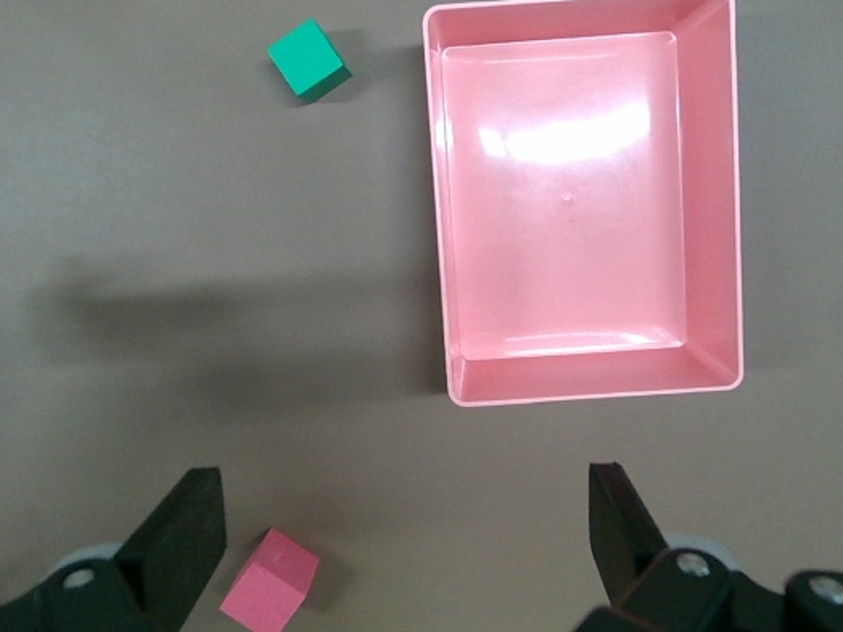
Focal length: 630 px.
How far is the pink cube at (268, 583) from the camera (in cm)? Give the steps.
Actual size ≈ 6.3 cm
Endpoints: (243, 566), (299, 604)
Size in pixels = √((299 - 243)² + (604 - 566)²) = 68 px
Depth = focal length · actual size / size in pixels = 630 · 6.3 / 68 = 58.4 cm
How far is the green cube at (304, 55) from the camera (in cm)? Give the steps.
Actual size ≈ 5.8 cm
Endpoints: (288, 32), (328, 91)
Size in pixels = √((328 - 288)² + (91 - 32)²) = 71 px
Depth = focal length · actual size / size in pixels = 630 · 5.8 / 71 = 51.5 cm
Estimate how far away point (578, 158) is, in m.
0.579
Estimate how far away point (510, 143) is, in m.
0.579
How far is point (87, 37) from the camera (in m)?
0.577
